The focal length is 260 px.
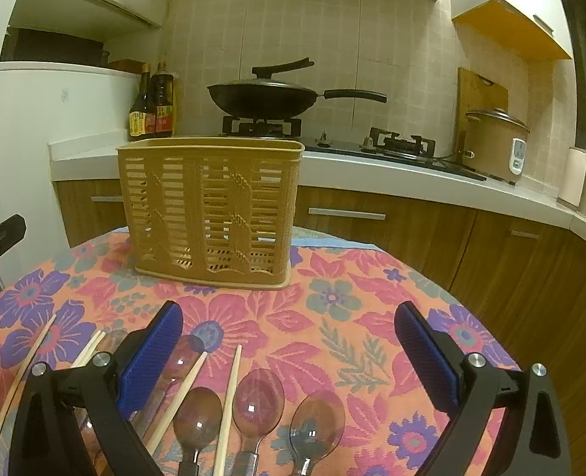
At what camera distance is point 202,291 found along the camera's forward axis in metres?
0.255

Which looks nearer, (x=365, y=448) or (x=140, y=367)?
(x=140, y=367)

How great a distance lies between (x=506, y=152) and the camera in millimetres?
621

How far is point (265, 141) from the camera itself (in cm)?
26.6

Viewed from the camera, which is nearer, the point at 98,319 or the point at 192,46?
the point at 98,319

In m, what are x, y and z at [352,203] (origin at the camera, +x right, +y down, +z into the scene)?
(0.107, -0.061, 0.456)

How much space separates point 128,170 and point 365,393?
0.287m

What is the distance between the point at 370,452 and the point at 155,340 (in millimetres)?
149

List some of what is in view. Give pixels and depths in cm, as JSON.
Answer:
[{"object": "basket", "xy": [211, 208], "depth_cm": 22.9}, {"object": "bench", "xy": [376, 310], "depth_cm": 25.3}]

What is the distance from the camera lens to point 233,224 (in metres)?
0.238

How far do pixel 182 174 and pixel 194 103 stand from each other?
879mm

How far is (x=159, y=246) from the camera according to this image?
25.1 cm

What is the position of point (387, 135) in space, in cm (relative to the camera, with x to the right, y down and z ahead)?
(29.4, -31.7, 72.4)

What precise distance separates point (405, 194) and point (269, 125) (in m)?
0.434

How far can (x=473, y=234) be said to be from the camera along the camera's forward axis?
487 mm

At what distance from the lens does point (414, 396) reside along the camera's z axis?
16.0cm

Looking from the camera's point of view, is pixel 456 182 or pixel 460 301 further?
pixel 460 301

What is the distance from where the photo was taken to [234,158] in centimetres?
20.8
